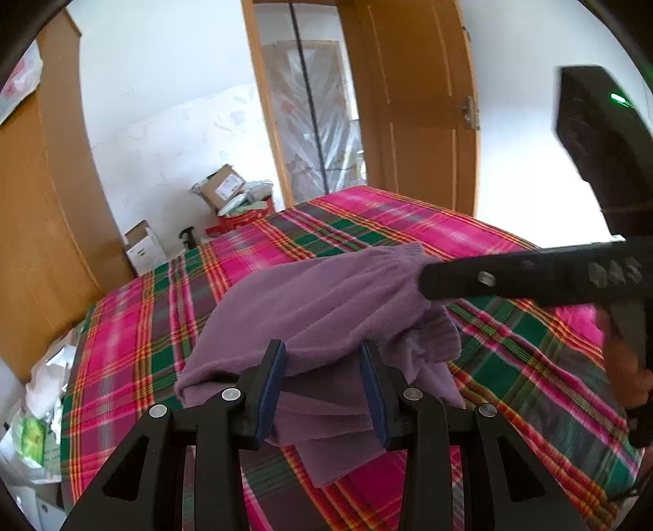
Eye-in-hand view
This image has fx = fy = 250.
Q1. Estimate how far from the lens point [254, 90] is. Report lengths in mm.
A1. 1043mm

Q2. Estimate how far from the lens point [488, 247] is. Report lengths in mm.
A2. 325mm

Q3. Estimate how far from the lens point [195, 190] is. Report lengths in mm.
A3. 1137mm

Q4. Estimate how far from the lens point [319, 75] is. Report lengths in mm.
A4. 1392mm

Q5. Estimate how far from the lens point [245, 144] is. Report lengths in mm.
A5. 1179mm

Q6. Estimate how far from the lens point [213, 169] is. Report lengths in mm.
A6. 1157mm

